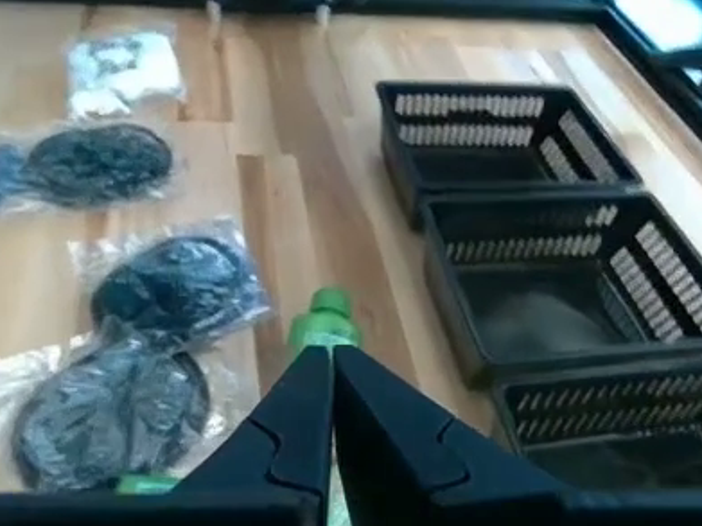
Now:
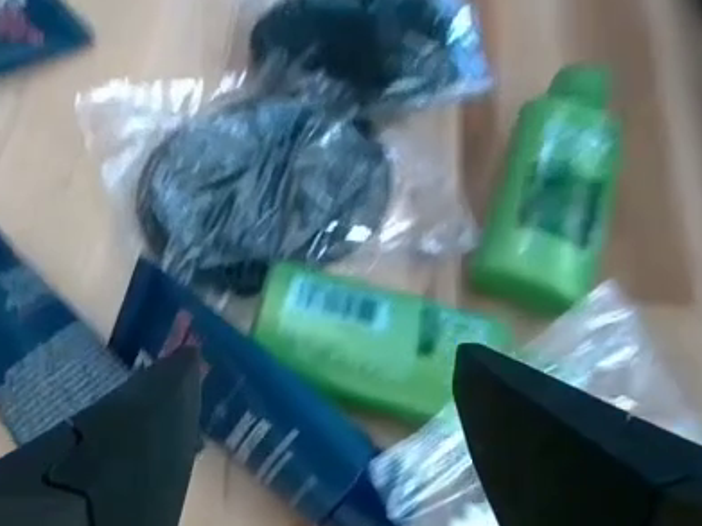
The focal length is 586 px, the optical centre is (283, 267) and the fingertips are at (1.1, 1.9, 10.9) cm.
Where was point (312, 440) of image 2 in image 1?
out of view
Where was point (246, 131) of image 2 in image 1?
[95, 379]
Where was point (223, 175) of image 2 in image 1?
[80, 416]
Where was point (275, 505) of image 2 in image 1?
out of view
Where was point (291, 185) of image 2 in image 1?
[134, 414]
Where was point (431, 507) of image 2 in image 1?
out of view
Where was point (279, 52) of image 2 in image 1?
[113, 313]
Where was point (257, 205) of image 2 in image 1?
[108, 435]
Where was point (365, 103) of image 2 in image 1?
[181, 340]
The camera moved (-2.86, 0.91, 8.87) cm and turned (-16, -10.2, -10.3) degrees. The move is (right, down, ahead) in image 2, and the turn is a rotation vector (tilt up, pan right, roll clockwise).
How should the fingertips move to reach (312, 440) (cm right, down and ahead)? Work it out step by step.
Match in image 1: out of view, so can't triangulate
Estimated depth ≈ 15.4 cm
Right of the camera = (x − centre x) × depth ÷ focal length = (312 − 283) × 15.4 ÷ 586 = 0.8 cm
Down from the camera = (y − centre y) × depth ÷ focal length = (440 − 267) × 15.4 ÷ 586 = 4.5 cm
From the fingertips = (right, down, depth) − fingertips = (0.8, 4.5, 15.4) − (1.1, 1.9, 10.9) = (-0.3, 2.6, 4.5) cm
Between the fingers? no
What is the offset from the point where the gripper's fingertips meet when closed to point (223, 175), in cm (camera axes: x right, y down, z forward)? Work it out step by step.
Match in image 1: (80, 416)
Lens distortion: small
Corrected for the turn = (80, 416) rotated by (16, 10.2, 10.3) degrees = (187, 220)
Disparity in y = 220 − 175 = 45 px
Pixels from centre = 220 − 267 = -47 px
Depth = (focal length × move down − pixels from centre × move ahead) ÷ disparity = (586 × 0.91 − (-47) × 8.87) ÷ 45 = (533.26 − (-416.89)) ÷ 45 = 950.15 ÷ 45 = 21.1 cm
Right of the camera = (x − centre x) × depth ÷ focal length = (223 − 283) × 21.1 ÷ 586 = -2.2 cm
Down from the camera = (y − centre y) × depth ÷ focal length = (175 − 267) × 21.1 ÷ 586 = -3.3 cm
From the fingertips = (right, down, depth) − fingertips = (-2.2, -3.3, 21.1) − (1.1, 1.9, 10.9) = (-3.3, -5.2, 10.2) cm
Between the fingers? no
